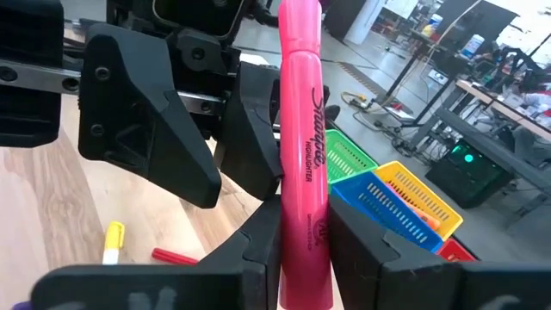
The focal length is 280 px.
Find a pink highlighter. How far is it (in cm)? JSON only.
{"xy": [306, 292], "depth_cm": 9.0}
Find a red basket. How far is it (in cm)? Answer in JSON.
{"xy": [452, 252], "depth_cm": 41.8}
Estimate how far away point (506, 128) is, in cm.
277.2
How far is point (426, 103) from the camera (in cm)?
335.6
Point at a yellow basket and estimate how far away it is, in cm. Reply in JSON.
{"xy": [394, 175], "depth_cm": 55.3}
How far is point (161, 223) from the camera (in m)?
0.316
